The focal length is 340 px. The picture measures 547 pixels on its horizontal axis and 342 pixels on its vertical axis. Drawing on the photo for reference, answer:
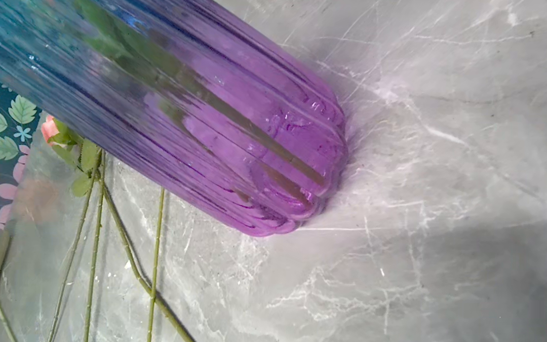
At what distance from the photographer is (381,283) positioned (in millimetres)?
178

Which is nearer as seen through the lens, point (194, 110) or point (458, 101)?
point (194, 110)

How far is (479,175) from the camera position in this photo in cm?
16.6

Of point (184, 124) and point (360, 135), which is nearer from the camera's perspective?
point (184, 124)

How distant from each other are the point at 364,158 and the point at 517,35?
0.10 meters

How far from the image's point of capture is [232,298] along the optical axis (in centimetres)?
23.7

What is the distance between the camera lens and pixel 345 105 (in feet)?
0.76

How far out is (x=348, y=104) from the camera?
0.23 meters

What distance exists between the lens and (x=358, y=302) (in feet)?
0.60

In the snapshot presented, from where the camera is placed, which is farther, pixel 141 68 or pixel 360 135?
pixel 360 135

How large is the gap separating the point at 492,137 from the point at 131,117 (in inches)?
6.67

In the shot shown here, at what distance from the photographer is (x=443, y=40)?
0.20 meters

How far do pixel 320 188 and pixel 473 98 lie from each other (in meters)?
0.09

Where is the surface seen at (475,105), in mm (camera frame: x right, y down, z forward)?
(105, -31, 179)

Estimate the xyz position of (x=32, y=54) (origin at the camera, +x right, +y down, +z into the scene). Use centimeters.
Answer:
(-9.3, -4.2, 13.5)

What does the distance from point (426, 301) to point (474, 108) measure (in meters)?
0.10

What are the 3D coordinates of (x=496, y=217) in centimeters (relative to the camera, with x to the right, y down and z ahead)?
(10.2, 2.0, 15.6)

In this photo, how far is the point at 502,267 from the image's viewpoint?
0.484 feet

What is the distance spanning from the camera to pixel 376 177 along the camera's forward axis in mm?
201

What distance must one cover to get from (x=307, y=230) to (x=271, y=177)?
0.194 ft

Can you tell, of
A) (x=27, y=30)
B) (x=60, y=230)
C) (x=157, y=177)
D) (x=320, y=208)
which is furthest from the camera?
(x=60, y=230)

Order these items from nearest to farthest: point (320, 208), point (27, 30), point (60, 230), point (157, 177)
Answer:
point (27, 30) < point (157, 177) < point (320, 208) < point (60, 230)

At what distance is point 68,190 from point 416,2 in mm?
499
